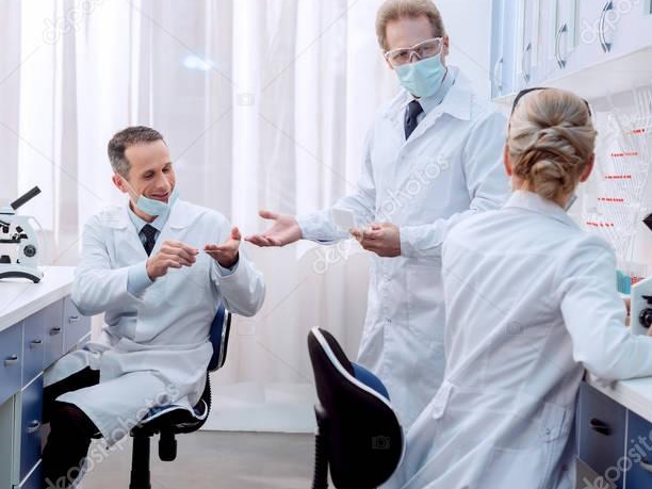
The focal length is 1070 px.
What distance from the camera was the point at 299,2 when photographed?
4.78 meters

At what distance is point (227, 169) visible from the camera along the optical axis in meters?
4.80

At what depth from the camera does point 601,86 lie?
3332 mm

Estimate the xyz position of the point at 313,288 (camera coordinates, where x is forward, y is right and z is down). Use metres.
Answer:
(4.79, -0.05, 0.20)

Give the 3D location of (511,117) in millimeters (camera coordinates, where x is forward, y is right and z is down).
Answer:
(1928, 333, -227)

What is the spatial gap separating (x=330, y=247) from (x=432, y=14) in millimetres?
2198

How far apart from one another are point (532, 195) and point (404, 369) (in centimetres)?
85

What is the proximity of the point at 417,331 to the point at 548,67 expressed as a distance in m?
1.07

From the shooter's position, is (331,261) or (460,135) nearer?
(460,135)

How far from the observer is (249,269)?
3.00 meters

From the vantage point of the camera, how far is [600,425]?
77.1 inches

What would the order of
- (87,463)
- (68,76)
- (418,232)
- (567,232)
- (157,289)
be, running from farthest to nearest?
(68,76)
(87,463)
(157,289)
(418,232)
(567,232)

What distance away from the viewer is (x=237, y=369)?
4.81m

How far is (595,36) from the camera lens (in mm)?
2770

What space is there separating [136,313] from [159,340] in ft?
0.33

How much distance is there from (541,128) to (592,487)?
699mm

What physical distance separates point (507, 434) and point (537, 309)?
8.3 inches

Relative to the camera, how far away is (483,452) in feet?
5.73

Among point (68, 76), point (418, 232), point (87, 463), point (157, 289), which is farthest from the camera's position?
point (68, 76)

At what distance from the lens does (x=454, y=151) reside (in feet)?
8.62

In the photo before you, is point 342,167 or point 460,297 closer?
point 460,297

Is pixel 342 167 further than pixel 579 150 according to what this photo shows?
Yes

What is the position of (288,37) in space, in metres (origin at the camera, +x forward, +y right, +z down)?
(4.76, -0.17, -0.91)
